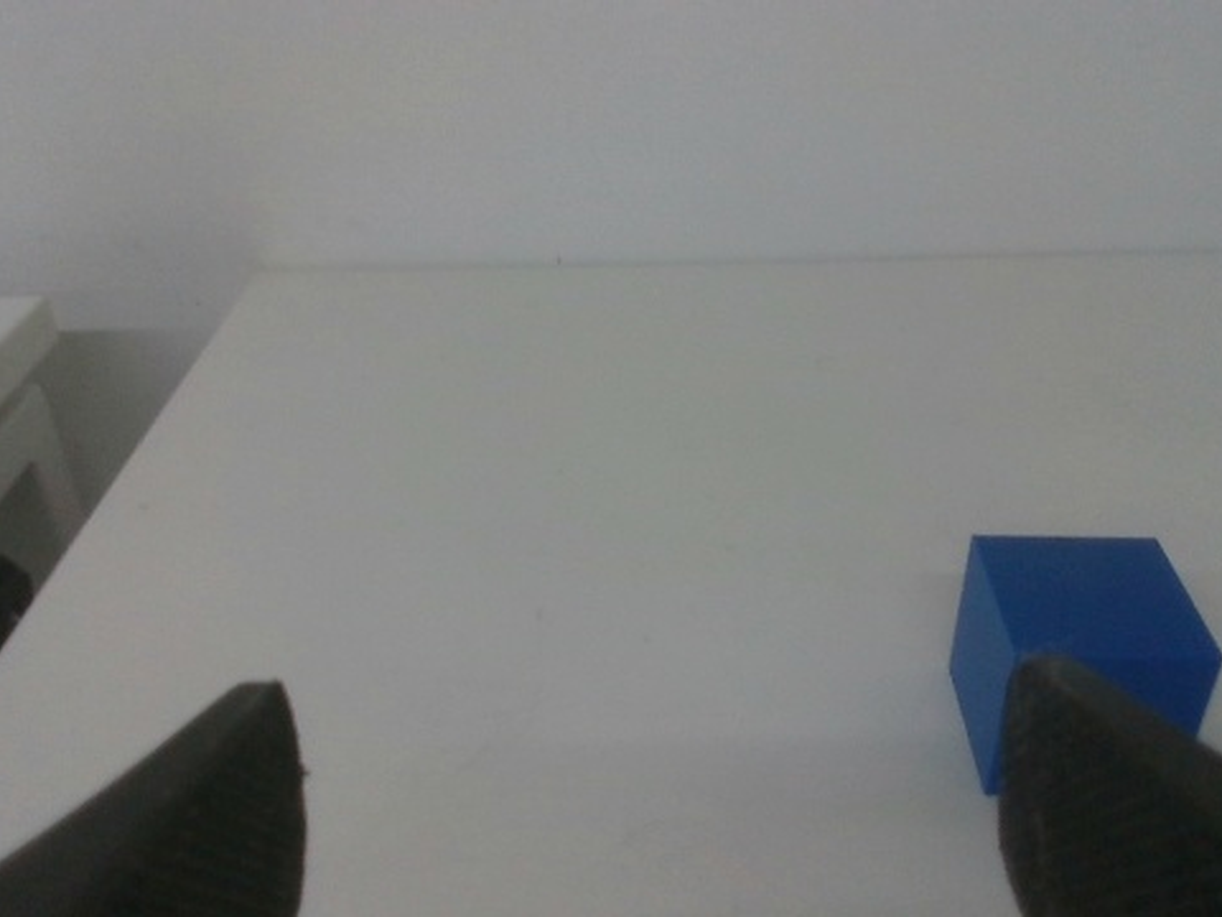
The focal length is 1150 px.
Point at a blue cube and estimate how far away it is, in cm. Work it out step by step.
Location: (1078, 597)
Endpoints: (953, 673), (1194, 606)
Apparent span = √((1194 - 953)² + (673 - 606)²) = 250 px
Physical span ≈ 7.0 cm
Depth = focal length × physical span / apparent span = 1150 × 7.0 / 250 = 32.2 cm
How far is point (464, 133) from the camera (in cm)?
59.3
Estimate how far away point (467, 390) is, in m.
0.52
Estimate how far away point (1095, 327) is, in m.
0.55
